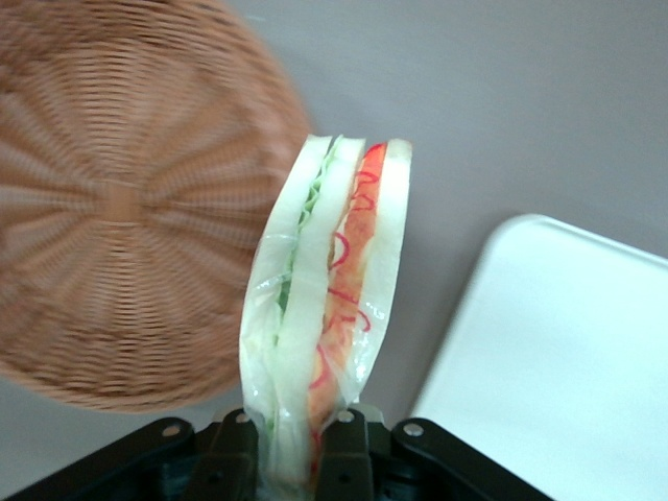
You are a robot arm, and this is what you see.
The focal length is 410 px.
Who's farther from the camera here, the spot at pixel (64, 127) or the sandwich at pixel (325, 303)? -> The spot at pixel (64, 127)
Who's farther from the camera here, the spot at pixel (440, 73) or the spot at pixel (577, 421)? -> The spot at pixel (577, 421)
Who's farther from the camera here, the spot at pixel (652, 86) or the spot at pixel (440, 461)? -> The spot at pixel (652, 86)
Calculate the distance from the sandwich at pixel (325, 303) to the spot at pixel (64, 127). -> 26.9 centimeters
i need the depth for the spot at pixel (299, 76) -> 28.4 centimeters
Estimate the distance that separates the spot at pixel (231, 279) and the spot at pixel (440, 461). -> 23.8 centimeters
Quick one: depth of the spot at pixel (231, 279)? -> 30.7 centimeters
